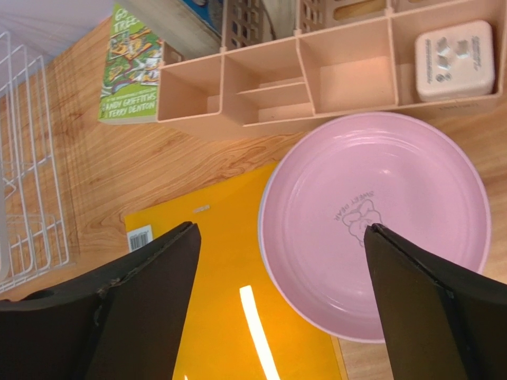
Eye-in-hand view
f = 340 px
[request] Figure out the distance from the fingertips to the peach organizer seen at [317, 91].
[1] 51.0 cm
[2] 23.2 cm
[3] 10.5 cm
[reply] [2] 23.2 cm
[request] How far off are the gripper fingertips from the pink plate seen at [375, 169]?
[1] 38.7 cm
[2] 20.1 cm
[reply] [2] 20.1 cm
